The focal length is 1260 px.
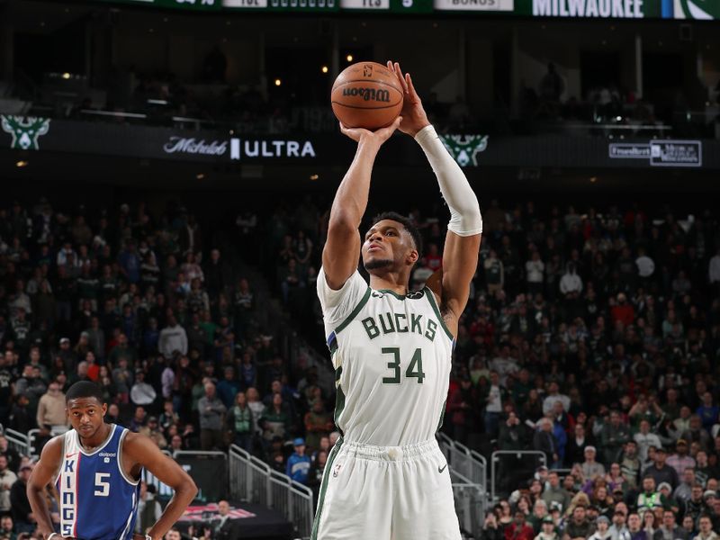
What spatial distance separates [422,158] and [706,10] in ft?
21.3

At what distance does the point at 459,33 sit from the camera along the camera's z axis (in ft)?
95.5

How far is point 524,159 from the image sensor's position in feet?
81.5

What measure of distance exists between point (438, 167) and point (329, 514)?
1622 mm

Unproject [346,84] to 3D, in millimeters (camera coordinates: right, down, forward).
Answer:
(-62, -831, 5641)

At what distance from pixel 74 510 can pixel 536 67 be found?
23949 millimetres

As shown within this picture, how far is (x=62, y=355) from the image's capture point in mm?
18438

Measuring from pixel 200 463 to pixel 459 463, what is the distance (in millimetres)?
4038

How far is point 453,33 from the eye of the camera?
95.9 ft

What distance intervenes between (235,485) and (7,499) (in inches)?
154

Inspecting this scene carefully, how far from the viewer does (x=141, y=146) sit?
2359 cm

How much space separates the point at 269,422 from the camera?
18.7 meters

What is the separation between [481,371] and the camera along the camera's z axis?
20.5m

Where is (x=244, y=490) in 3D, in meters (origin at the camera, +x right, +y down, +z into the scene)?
(-1.67, 3.17, 18.17)

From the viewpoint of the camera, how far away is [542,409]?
65.4 feet

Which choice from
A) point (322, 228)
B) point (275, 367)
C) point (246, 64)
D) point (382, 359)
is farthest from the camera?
point (246, 64)

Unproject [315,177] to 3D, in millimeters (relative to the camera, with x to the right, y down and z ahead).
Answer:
(-946, -1959, 26797)

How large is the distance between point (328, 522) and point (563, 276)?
749 inches

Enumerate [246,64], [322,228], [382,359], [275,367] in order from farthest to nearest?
[246,64]
[322,228]
[275,367]
[382,359]

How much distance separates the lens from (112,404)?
17188 millimetres

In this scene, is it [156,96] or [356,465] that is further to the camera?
[156,96]

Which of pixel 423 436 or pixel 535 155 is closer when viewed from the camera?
pixel 423 436

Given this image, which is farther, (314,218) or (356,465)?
(314,218)
